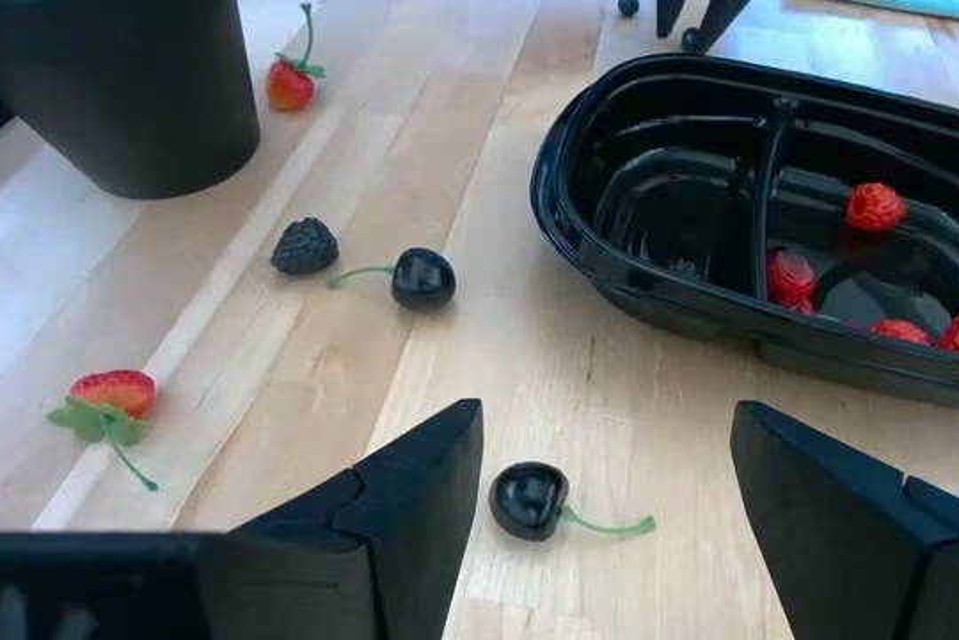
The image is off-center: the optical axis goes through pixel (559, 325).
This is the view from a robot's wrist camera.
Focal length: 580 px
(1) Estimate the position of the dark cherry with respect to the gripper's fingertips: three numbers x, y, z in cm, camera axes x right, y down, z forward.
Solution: (-2.0, 3.5, 7.0)
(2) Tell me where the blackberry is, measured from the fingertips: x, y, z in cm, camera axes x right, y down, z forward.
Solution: (-11.7, -5.2, 12.8)
